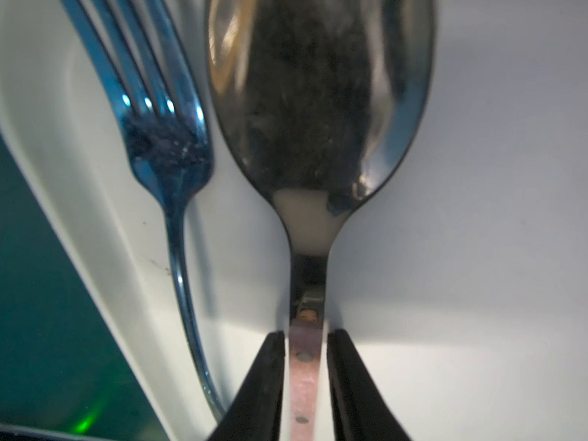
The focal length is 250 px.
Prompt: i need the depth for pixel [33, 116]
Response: 6.5 centimeters.

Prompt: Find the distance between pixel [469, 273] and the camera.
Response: 7.9 centimeters.

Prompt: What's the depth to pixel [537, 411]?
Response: 10.6 centimeters.

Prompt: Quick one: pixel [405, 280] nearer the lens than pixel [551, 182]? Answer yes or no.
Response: No.

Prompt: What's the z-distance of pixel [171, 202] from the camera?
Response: 7.4 centimeters.

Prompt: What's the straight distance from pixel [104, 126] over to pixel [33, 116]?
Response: 1.5 centimeters.

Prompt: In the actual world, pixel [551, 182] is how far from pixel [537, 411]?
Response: 10.5 centimeters.

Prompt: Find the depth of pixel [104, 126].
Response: 6.9 centimeters.

